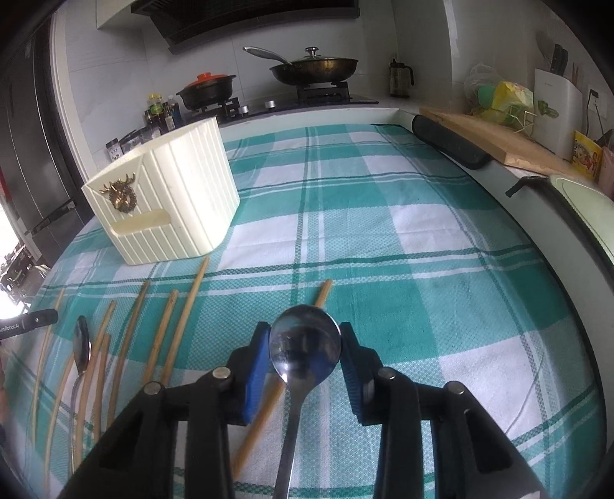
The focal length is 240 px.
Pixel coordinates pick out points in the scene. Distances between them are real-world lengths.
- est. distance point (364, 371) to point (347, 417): 5.9 cm.
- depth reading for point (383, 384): 7.3 cm.
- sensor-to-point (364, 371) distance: 8.0 cm.
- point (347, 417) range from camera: 11.4 cm.
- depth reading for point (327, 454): 9.9 cm.
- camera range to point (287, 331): 11.2 cm.
